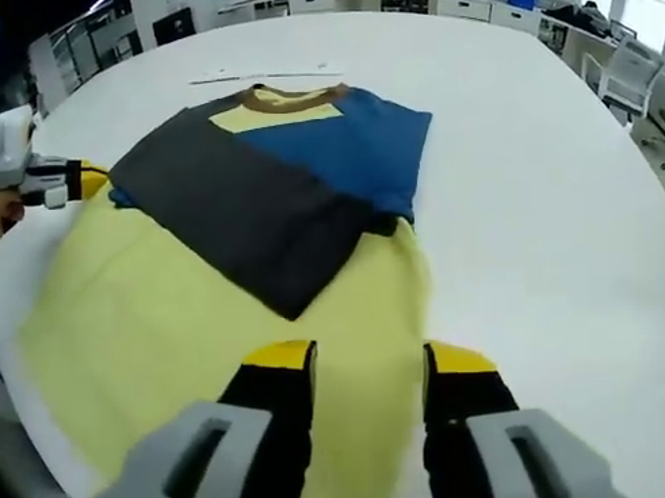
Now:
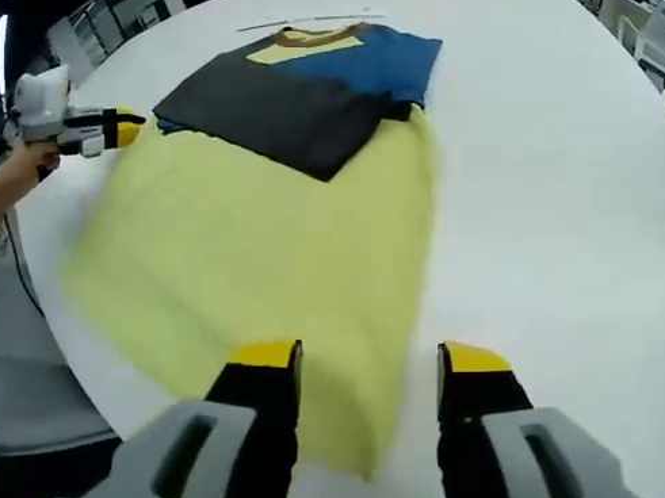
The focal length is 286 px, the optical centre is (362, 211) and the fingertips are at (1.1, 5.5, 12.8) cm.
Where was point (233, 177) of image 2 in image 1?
[183, 287]
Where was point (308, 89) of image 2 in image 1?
[276, 177]
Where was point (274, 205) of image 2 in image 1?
[227, 334]
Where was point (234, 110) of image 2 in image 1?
[192, 193]
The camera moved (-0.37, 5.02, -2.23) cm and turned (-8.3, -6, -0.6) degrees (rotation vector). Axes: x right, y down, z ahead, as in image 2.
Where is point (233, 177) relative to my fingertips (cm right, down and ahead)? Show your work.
Same point in image 1: (183, 287)
Lens distortion: too large to triangulate
Depth by eye: about 20.4 cm
Right of the camera: about -9.9 cm
Down from the camera: about -2.6 cm
Offset = (right, down, depth) - fingertips = (-9.9, -2.6, 20.4) - (1.1, 5.5, 12.8) = (-11.0, -8.1, 7.6) cm
If I closed now, would that point be between the fingertips? no
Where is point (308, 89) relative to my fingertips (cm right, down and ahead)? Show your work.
Same point in image 1: (276, 177)
Lens distortion: too large to triangulate
Depth by eye: about 25.1 cm
Right of the camera: about -5.2 cm
Down from the camera: about -11.5 cm
Offset = (right, down, depth) - fingertips = (-5.2, -11.5, 25.1) - (1.1, 5.5, 12.8) = (-6.3, -17.0, 12.3) cm
If I closed now, would that point be between the fingertips? no
